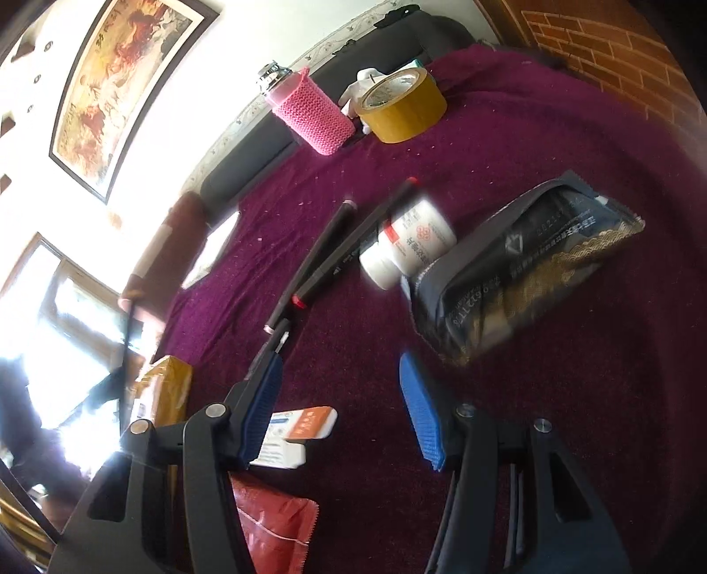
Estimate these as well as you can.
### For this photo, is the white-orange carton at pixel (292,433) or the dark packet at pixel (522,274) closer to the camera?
The dark packet

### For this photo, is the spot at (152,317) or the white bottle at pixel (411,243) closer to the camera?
The white bottle at pixel (411,243)

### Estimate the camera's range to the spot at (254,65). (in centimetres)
About 107.6 centimetres

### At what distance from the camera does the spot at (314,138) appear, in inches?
About 14.8 inches

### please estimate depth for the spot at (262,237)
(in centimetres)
About 39.8 centimetres

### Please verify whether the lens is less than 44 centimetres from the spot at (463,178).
Yes

